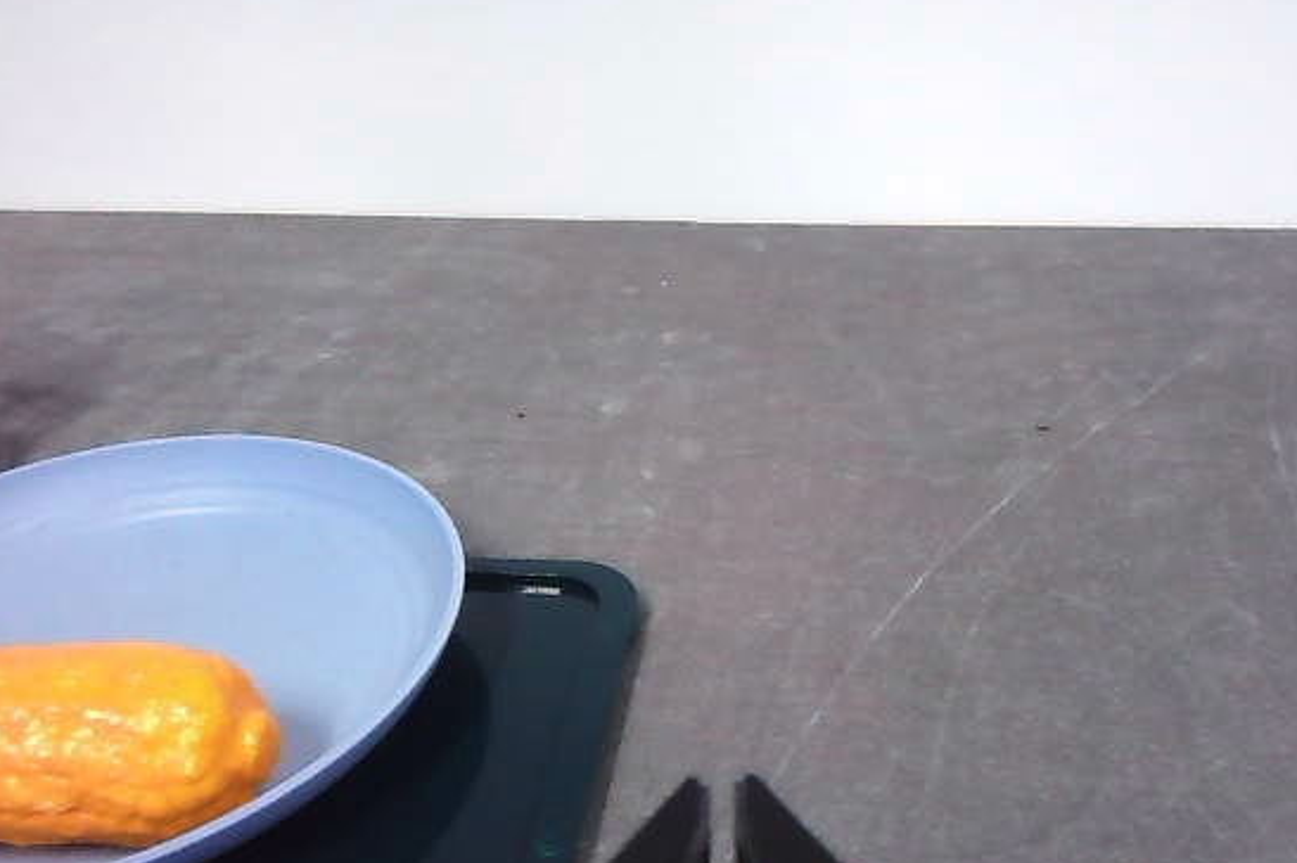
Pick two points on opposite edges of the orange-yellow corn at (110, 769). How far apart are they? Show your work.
Real size ~ 4.7 cm
Endpoints: (110, 643), (110, 845)
Size in the image = 845 - 643 = 202 px
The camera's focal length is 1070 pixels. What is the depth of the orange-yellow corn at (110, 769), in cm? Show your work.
Distance from the camera = focal length * real size / size in the image = 1070 * 4.7 / 202 = 24.9 cm
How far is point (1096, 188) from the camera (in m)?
0.691
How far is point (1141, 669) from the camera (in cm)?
32.9
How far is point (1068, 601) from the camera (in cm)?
35.9
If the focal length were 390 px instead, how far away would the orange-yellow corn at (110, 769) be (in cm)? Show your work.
Distance from the camera = focal length * real size / size in the image = 390 * 4.7 / 202 = 9.1 cm
